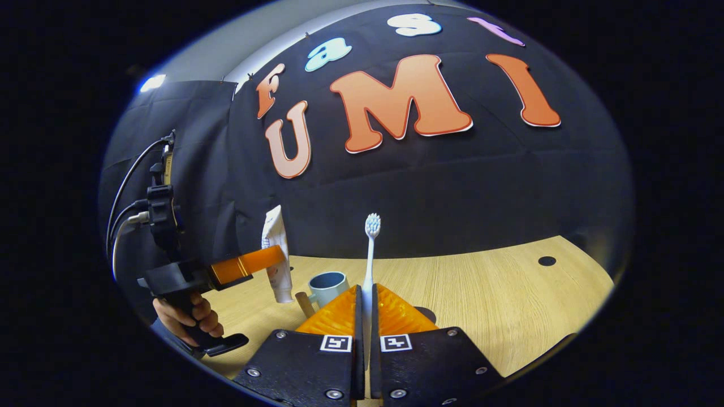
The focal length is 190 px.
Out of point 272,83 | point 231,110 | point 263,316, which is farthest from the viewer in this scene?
point 231,110

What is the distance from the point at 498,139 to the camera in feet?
1.052

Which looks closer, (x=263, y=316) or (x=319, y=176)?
(x=263, y=316)

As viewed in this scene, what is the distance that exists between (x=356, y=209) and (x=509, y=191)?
18.02 inches

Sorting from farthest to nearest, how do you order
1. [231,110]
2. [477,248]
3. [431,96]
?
[231,110] → [477,248] → [431,96]

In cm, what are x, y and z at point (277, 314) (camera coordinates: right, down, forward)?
(-20.3, 28.3, 31.9)

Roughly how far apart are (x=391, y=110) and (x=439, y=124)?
13.2 cm

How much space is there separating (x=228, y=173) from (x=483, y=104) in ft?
3.582

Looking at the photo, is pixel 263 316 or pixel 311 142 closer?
pixel 263 316

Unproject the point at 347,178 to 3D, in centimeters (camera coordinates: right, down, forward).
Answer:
(-5.3, -10.3, 55.2)

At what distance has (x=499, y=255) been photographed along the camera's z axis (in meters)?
0.388

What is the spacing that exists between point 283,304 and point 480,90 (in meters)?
0.794

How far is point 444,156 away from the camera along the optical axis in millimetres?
402

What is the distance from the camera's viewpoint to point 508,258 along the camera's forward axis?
35.6 cm

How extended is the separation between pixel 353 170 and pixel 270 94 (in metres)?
0.628

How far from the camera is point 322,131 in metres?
0.531

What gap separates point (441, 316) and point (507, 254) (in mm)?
307

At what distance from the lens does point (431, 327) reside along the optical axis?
75 millimetres

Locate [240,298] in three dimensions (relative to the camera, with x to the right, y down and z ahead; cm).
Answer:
(-37.6, 31.1, 38.9)

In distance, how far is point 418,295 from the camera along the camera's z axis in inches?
13.52

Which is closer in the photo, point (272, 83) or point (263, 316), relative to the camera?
point (263, 316)

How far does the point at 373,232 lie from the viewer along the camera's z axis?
0.173 meters

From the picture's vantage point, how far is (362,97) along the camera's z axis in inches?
16.84
